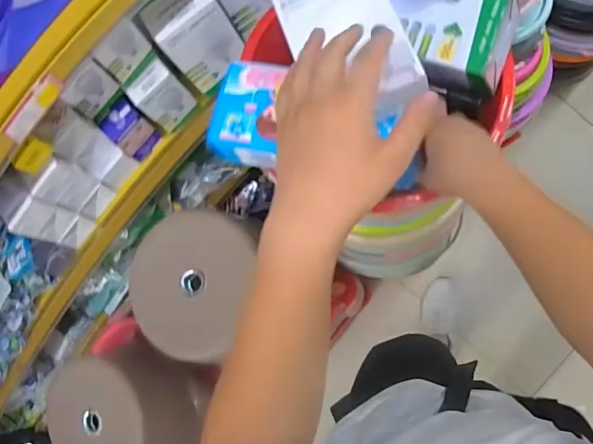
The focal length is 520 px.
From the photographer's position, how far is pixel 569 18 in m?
1.04

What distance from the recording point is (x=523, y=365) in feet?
4.04

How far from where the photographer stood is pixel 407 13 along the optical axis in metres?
0.53

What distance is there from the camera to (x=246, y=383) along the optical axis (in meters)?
0.36

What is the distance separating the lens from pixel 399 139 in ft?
1.17

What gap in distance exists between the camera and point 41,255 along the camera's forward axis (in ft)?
2.68

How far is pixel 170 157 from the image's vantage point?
90.6cm

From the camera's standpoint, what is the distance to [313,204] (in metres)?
0.35
